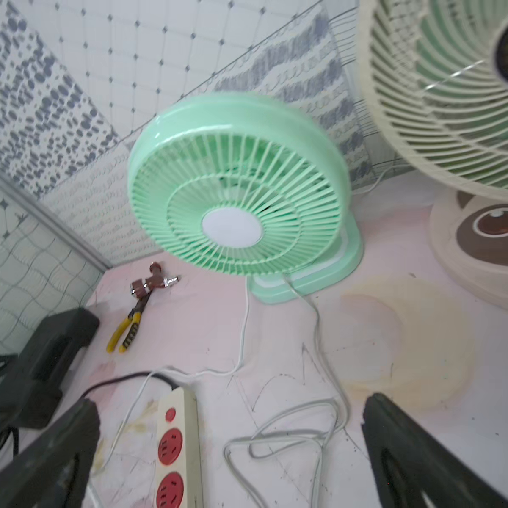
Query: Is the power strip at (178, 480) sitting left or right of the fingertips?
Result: Left.
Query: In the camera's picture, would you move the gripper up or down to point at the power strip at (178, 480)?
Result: Down.
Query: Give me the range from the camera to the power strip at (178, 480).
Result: 32.2cm.
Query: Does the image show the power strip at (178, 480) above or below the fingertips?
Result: Below.
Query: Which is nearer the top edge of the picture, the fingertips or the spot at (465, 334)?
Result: The spot at (465, 334).
